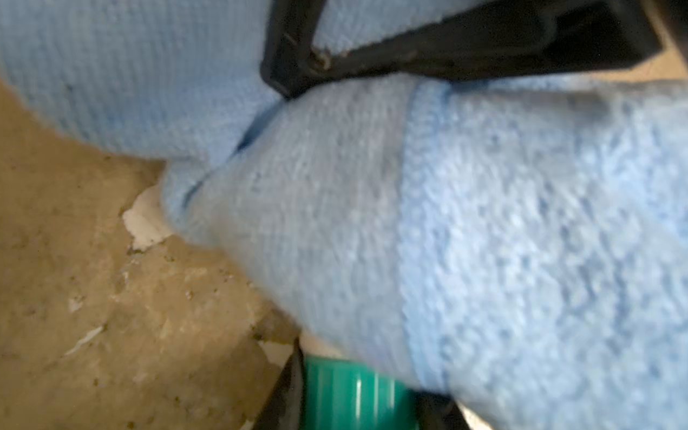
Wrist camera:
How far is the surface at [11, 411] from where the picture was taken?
0.101 meters

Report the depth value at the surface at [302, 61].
0.078 meters

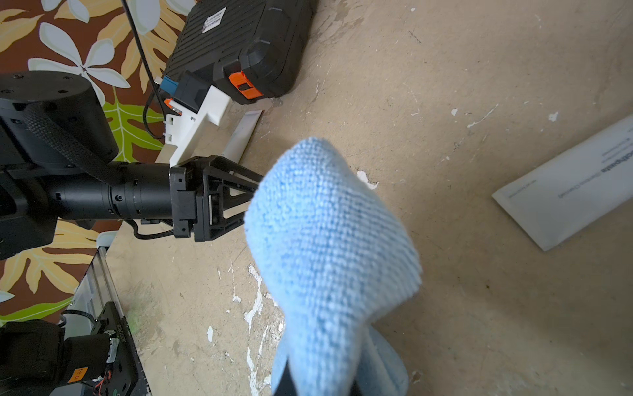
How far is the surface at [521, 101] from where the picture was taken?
0.196 meters

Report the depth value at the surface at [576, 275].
0.149 meters

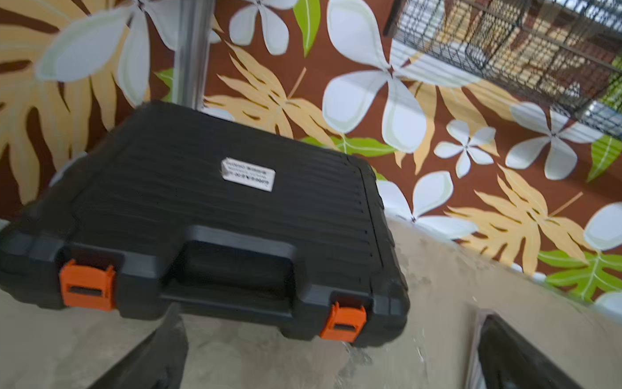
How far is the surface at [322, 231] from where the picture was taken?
0.347 meters

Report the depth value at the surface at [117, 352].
0.286 meters

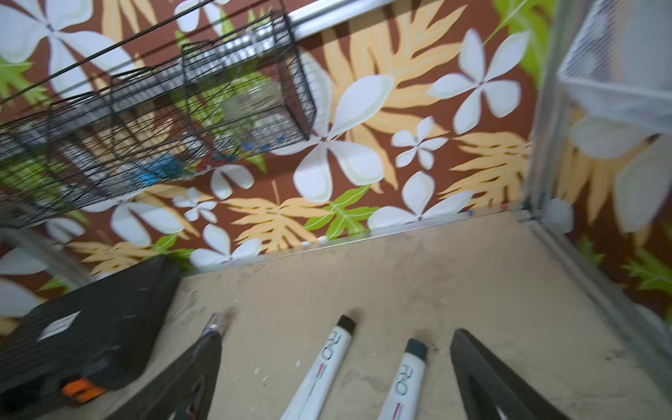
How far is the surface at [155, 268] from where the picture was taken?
0.559 meters

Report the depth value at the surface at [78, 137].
0.461 meters

